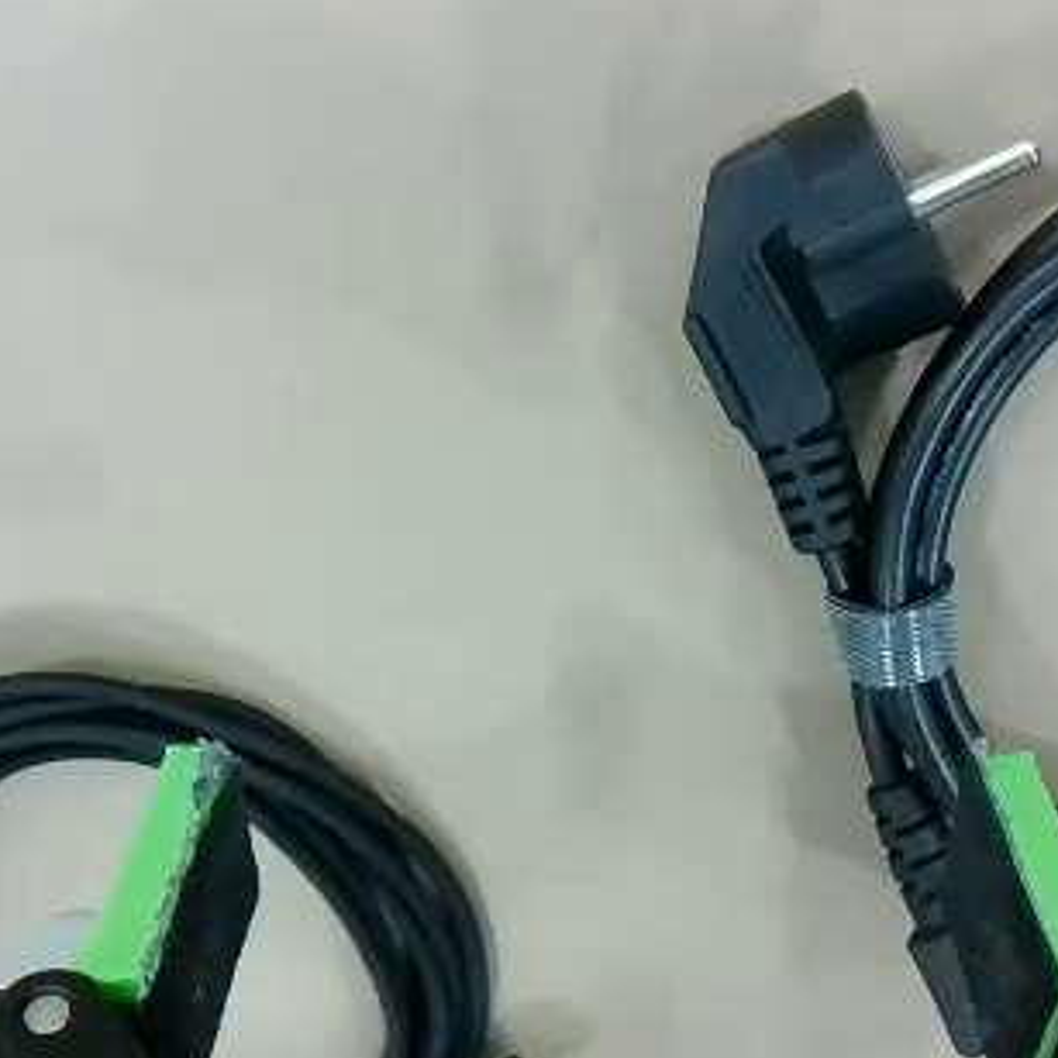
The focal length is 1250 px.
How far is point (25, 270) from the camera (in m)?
0.198
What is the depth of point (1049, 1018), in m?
0.101
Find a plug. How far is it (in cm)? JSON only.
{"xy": [815, 273], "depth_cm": 15.9}
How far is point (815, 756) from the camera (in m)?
0.221
